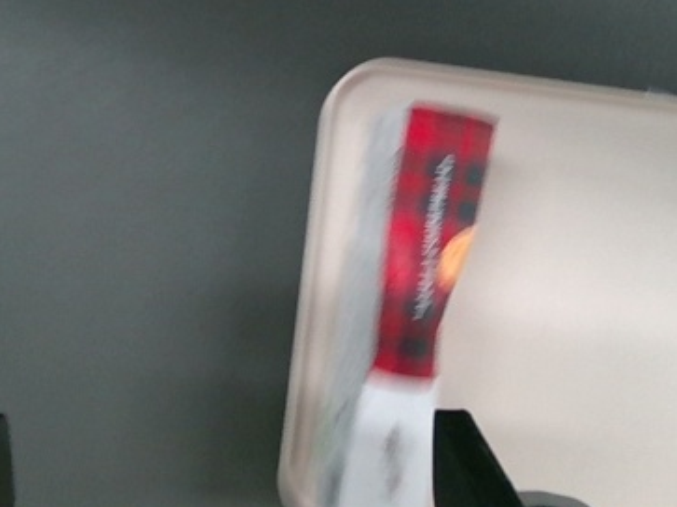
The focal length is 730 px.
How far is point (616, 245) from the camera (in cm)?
43.0
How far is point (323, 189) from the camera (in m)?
0.414
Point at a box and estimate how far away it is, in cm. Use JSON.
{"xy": [413, 289], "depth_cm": 31.2}
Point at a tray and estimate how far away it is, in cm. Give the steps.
Location: (636, 269)
Opposite edges: (570, 495), (606, 90)
Apparent size = √((606 - 570)² + (495 - 90)²) = 407 px
Real size ≈ 24.3 cm
Distance = focal length · real size / apparent size = 730 · 24.3 / 407 = 43.6 cm
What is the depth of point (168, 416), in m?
0.413
